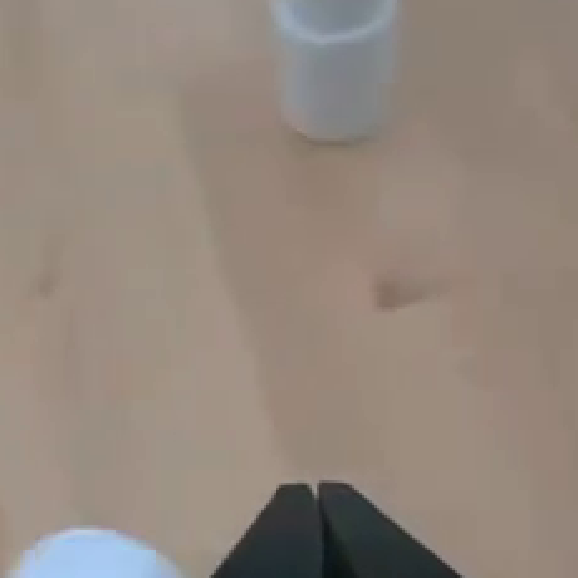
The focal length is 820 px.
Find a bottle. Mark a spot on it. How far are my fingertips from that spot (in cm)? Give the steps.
Where the fingertips would meet: pixel (311, 540), depth ≈ 10.9 cm
Bottle: pixel (332, 1), depth ≈ 25.0 cm
Forward = object depth - fingertip depth = 25.0 - 10.9 = 14.1 cm
Right of the fingertips ≈ 2.0 cm
Down from the fingertips ≈ -14.2 cm
Total distance = sqrt(forward^2 + right^2 + down^2) = sqrt(14.1^2 + 2.0^2 + (-14.2)^2) = 20.1 cm
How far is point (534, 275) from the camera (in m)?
0.276
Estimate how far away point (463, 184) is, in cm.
29.2
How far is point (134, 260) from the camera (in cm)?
29.5
